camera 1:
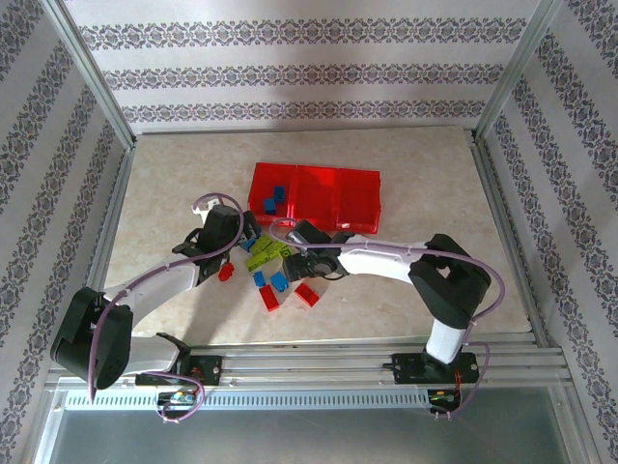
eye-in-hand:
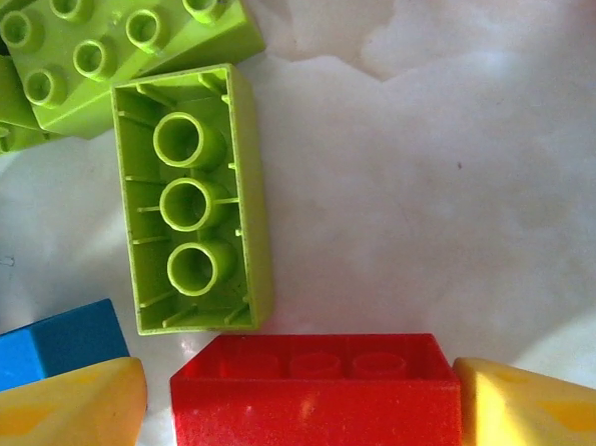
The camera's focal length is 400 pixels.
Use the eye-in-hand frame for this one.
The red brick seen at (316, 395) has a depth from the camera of 8 centimeters.
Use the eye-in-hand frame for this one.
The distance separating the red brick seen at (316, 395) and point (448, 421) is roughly 3 centimeters.
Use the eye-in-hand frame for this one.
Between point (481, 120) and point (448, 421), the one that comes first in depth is point (448, 421).
